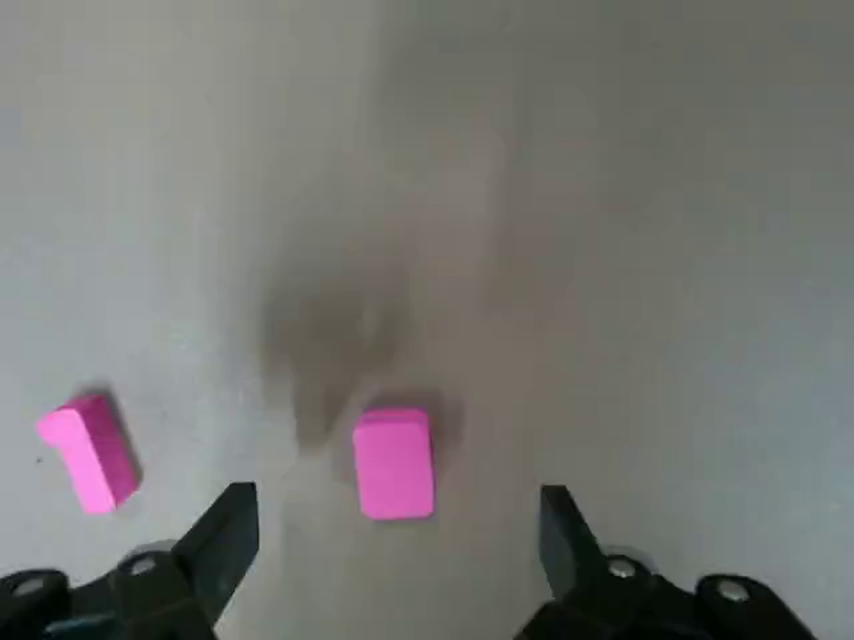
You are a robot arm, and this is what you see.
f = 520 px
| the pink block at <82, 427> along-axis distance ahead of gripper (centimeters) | 0.7 |
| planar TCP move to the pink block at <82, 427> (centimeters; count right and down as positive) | (-10.2, -1.8) |
